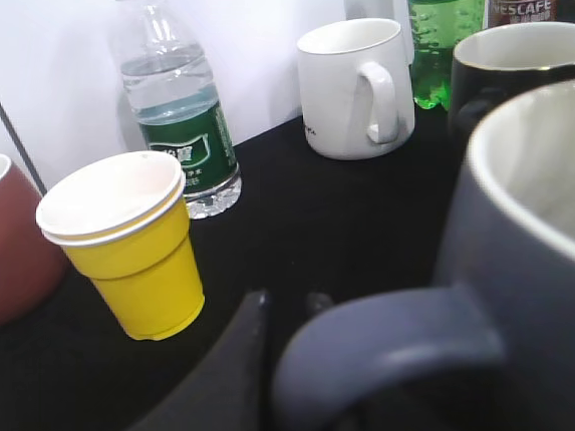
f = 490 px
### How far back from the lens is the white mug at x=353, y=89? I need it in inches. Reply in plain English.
From where the picture was taken, the white mug at x=353, y=89 is about 14.1 in away.

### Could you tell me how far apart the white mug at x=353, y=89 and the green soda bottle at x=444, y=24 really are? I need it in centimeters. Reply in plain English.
The distance separating the white mug at x=353, y=89 and the green soda bottle at x=444, y=24 is roughly 10.9 cm.

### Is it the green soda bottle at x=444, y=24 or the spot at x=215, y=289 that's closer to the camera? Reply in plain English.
Comparing the green soda bottle at x=444, y=24 with the spot at x=215, y=289, the nearer to the camera is the spot at x=215, y=289.

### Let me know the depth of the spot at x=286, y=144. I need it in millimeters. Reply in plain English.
The distance from the camera to the spot at x=286, y=144 is 432 mm.

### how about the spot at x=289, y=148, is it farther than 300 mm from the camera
yes

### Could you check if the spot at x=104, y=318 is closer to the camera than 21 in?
yes

